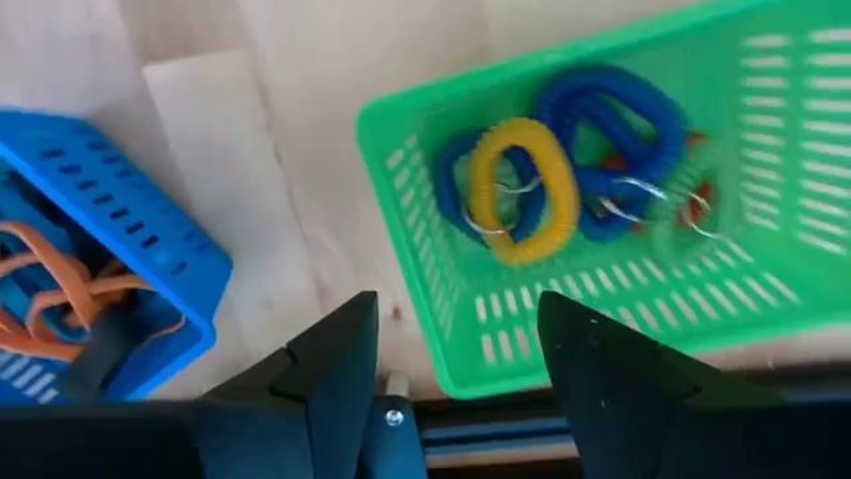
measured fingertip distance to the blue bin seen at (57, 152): 16.1 centimetres
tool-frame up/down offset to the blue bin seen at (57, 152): 3.0 centimetres up
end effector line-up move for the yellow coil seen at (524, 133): 2.6 centimetres to the right and 3.6 centimetres up
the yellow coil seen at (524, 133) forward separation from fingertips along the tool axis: 6.6 centimetres
